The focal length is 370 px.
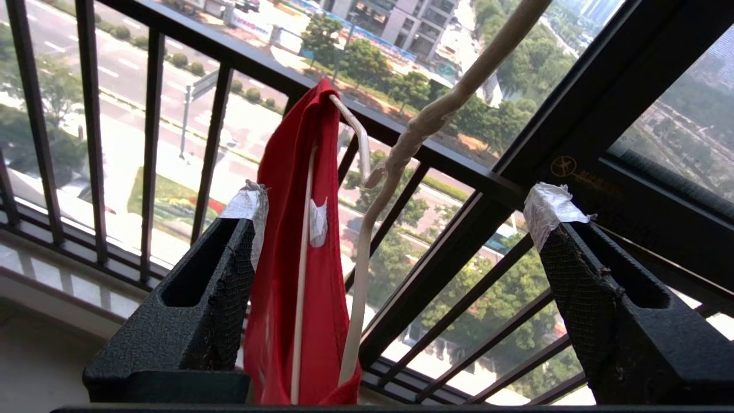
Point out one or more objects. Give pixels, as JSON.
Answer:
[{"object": "thin white wire hanger", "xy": [363, 251]}]

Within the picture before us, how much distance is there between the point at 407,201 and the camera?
0.689 metres

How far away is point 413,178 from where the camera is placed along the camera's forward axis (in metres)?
0.663
